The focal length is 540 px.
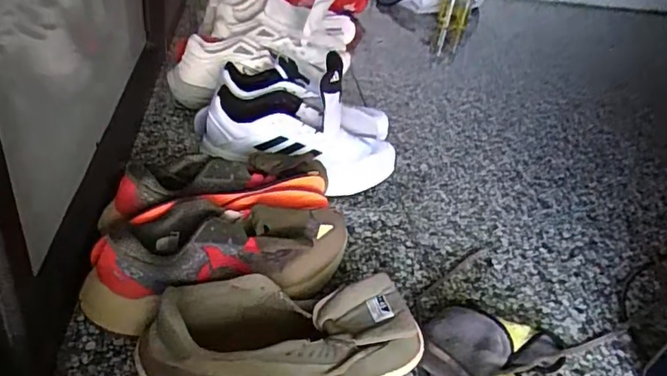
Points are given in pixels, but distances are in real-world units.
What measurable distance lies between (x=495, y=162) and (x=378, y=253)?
38.7cm

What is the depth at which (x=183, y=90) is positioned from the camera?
0.990 m

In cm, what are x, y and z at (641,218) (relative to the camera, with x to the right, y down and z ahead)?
(48.9, 5.1, 91.7)

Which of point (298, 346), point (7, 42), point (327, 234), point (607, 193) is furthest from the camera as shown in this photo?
point (607, 193)

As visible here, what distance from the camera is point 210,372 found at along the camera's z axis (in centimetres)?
46.4

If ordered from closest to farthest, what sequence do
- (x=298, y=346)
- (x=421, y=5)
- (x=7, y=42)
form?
(x=298, y=346) → (x=7, y=42) → (x=421, y=5)

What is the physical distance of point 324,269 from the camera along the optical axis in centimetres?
61.8

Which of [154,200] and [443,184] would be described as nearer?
[154,200]

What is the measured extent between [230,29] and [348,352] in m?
0.771

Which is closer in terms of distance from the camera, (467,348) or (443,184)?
(467,348)

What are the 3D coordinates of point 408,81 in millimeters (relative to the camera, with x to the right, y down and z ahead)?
(167, -239, 1280)

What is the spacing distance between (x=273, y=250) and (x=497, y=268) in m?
0.328

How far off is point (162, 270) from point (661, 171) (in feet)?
3.221

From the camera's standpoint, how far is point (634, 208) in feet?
3.087

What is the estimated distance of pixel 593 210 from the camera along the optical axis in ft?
3.028

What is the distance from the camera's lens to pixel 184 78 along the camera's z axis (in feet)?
3.277

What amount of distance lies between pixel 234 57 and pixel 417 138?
368 mm

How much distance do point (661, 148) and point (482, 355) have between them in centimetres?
84.5

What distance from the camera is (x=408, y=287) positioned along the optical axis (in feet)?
2.250

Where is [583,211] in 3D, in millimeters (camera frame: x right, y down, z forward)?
(401, 41, 919)

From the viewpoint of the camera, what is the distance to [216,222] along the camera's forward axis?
55.4cm

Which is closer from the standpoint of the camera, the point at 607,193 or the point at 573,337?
the point at 573,337

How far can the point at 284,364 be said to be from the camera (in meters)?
0.469
